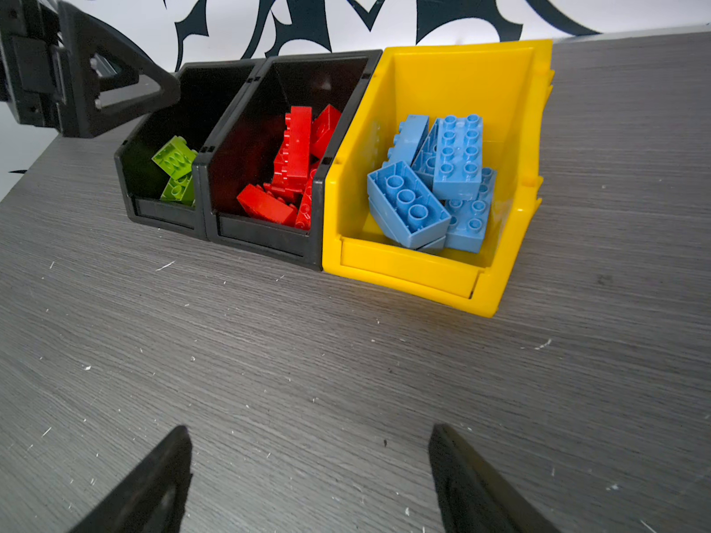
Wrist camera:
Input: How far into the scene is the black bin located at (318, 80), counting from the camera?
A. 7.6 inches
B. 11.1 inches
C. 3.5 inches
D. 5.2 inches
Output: B. 11.1 inches
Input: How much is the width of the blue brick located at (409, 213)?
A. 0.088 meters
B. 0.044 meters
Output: B. 0.044 meters
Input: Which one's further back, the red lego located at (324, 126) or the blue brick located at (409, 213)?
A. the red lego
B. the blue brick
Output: A. the red lego
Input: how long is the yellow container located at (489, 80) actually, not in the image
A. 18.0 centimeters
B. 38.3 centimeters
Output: A. 18.0 centimeters
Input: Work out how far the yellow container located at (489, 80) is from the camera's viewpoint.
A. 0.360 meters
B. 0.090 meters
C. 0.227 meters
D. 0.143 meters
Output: C. 0.227 meters
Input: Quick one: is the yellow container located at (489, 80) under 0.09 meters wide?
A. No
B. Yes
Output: A. No
